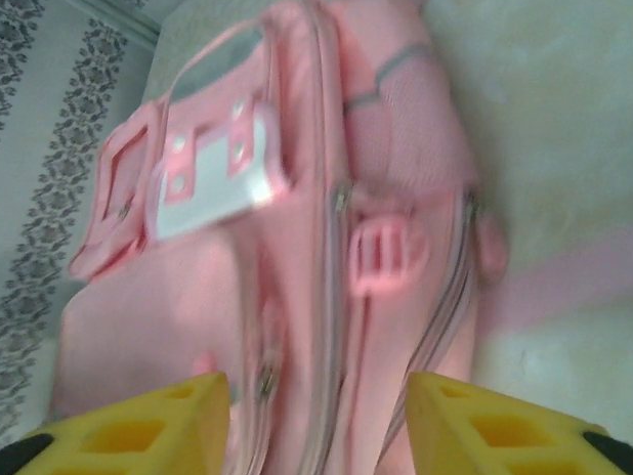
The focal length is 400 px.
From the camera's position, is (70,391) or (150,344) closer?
(150,344)

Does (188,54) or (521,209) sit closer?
(521,209)

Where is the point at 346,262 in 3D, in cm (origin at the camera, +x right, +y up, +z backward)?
(1.5, -1.2, -19.6)

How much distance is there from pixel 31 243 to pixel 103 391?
20.40 inches

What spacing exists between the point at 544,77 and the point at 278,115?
0.148 metres

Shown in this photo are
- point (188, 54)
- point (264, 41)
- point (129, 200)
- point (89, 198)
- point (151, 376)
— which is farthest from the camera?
point (89, 198)

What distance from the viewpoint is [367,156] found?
222mm

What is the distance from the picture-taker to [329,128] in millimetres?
226

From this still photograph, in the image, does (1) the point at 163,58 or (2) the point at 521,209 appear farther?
(1) the point at 163,58

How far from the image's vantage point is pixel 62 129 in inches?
27.14

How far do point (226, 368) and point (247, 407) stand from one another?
2.3 centimetres

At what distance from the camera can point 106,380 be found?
0.263 m

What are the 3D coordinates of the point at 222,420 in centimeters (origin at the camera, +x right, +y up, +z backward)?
(-2.1, -4.0, -8.8)

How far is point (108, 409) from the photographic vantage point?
2.81 inches

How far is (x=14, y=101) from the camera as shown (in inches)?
25.28

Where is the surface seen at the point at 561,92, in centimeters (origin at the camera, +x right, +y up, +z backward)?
(12.6, 7.4, -20.5)

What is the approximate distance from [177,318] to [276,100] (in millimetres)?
143

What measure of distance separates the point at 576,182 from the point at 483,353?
0.307 ft

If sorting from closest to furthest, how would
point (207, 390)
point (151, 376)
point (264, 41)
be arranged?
point (207, 390), point (151, 376), point (264, 41)

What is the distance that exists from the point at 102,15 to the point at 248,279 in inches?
30.09

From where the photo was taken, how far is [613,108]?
0.187 meters

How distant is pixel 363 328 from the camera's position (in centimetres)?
18.9

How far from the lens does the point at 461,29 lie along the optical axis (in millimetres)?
260
